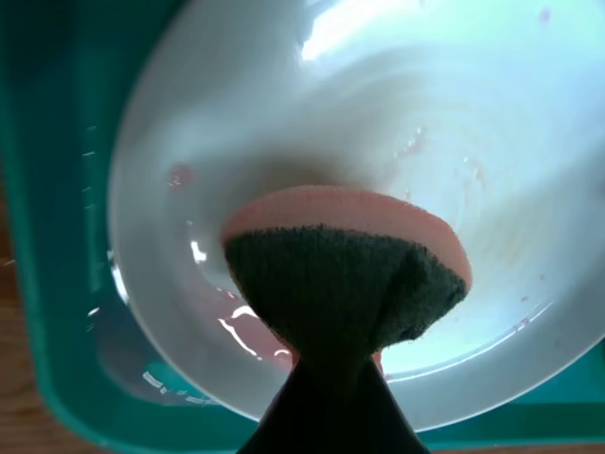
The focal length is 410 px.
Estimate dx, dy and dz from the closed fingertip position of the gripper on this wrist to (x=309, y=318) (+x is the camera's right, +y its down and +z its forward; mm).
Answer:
(-5, -17, -20)

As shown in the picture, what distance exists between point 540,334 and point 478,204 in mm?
75

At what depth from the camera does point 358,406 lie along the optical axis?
0.220 feet

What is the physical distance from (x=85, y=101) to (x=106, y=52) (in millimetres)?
15

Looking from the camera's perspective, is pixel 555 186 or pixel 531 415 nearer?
pixel 555 186

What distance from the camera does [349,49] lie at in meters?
0.113

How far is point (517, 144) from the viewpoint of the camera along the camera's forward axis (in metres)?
0.133

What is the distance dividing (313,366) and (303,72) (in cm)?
8.0

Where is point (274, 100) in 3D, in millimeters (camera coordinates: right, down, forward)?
(-8, -36, 119)

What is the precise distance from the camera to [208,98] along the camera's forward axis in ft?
0.382

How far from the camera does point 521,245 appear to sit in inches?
6.03

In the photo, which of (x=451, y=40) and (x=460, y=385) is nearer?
(x=451, y=40)

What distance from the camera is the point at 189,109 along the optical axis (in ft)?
0.386

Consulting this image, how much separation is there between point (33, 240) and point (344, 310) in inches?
4.30

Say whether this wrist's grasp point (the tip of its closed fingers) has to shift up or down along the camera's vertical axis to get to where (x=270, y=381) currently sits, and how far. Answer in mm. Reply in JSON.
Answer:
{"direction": "down", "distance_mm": 31}

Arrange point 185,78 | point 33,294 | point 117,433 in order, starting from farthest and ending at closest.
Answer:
point 117,433 > point 33,294 > point 185,78

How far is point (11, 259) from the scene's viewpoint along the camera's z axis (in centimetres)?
14.0

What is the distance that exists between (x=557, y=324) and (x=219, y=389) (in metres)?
0.145

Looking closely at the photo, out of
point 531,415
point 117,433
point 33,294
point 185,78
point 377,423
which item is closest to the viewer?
point 377,423

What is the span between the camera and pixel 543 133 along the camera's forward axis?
0.433 feet

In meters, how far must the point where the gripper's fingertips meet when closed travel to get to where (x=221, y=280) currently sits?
0.064

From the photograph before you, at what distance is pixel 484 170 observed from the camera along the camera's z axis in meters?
0.137

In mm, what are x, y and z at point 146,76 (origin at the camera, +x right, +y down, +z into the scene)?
(-42, -41, 113)

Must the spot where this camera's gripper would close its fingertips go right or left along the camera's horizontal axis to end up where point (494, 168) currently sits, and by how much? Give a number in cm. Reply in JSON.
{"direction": "right", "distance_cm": 6.0}

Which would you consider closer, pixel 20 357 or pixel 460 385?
pixel 20 357

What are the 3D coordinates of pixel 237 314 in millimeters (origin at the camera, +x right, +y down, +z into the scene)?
(-24, 33, 156)

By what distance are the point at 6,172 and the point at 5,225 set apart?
0.020 metres
